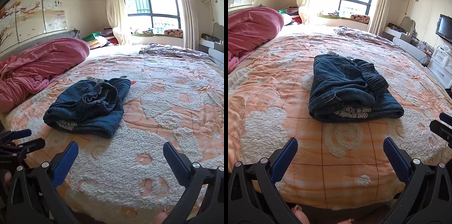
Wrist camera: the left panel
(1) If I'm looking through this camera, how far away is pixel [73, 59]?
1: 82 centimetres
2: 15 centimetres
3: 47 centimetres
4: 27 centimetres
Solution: 1
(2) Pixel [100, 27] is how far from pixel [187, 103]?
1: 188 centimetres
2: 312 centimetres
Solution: 2
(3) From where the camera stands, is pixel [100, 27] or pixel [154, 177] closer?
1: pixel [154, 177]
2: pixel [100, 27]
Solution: 1
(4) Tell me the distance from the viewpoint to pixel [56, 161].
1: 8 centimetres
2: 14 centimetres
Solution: 1
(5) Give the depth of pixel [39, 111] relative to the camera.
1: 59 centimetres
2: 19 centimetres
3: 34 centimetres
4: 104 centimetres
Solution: 3
